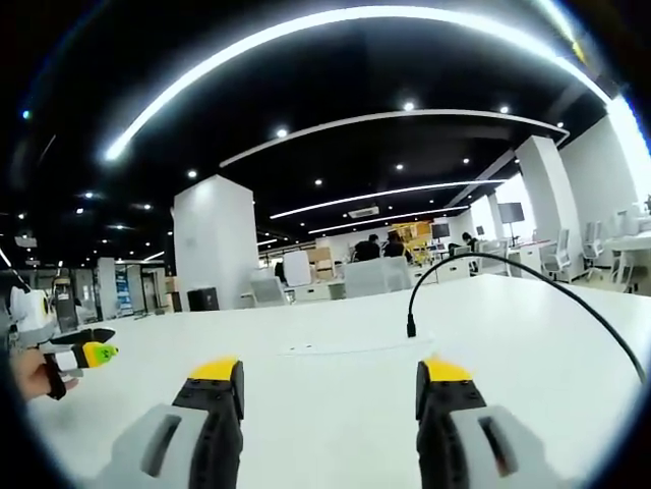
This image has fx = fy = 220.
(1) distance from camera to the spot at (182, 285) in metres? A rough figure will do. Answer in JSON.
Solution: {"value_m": 2.7}
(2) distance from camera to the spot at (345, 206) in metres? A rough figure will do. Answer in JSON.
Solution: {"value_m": 5.3}
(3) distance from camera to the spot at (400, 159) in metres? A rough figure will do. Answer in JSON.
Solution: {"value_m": 3.7}
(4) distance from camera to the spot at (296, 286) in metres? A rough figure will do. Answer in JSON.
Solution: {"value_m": 2.4}
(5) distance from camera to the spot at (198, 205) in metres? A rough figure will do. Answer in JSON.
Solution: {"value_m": 2.7}
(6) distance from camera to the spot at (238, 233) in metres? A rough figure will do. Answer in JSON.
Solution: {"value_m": 3.1}
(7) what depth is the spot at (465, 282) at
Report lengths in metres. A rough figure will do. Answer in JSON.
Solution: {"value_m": 0.8}
